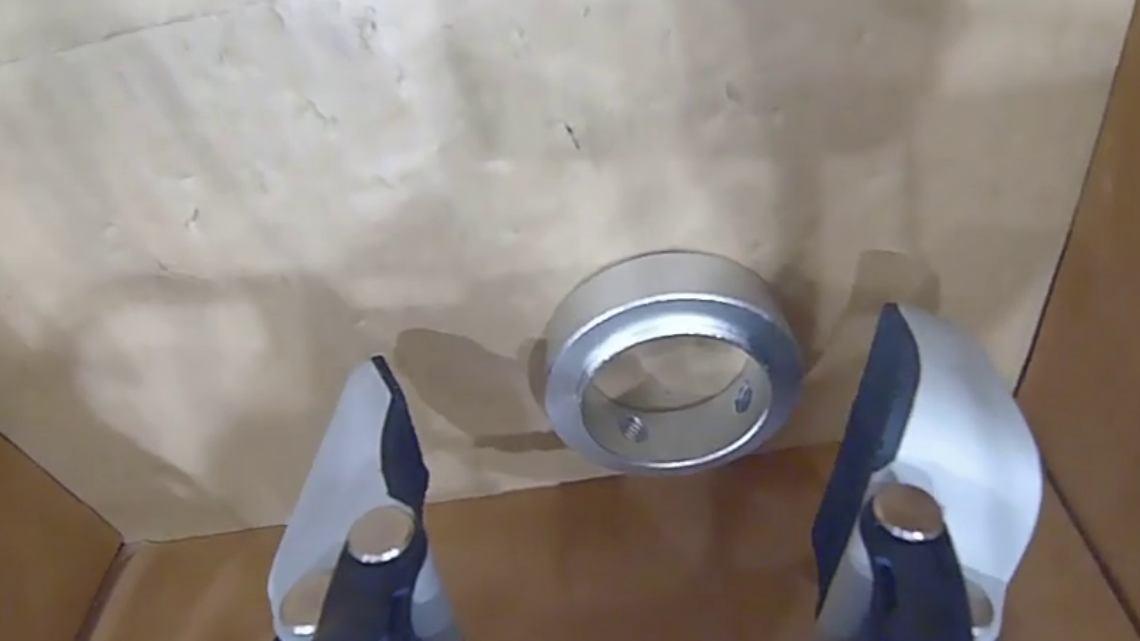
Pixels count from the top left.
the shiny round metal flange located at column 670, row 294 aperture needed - 5 cm
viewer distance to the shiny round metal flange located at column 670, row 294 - 12 cm
